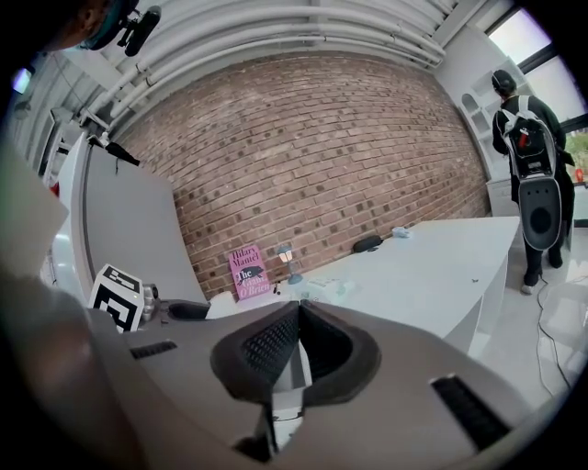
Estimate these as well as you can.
### How far does the spot at (x=277, y=227) lie from the point of view of this shot?
(a) 27 cm
(b) 44 cm
(c) 72 cm
(d) 17 cm
c

### Give me the depth of the spot at (x=275, y=285).
(a) 134 cm
(b) 68 cm
b

### How much distance separates the camera from the spot at (x=335, y=117)?
(a) 73 cm
(b) 19 cm
(c) 29 cm
(d) 46 cm
a

### In this picture, how far from the camera is the spot at (x=341, y=152)?
(a) 211 cm
(b) 148 cm
(c) 105 cm
(d) 74 cm
d

### Estimate how far from the lens the spot at (x=360, y=204) is.
(a) 75 cm
(b) 47 cm
a

### How far away does the spot at (x=359, y=222) sit from the point where this was shot?
(a) 75 cm
(b) 113 cm
a

### Judge whether the spot at (x=353, y=213) lies more than 40 cm away from the camera.
(a) Yes
(b) No
a

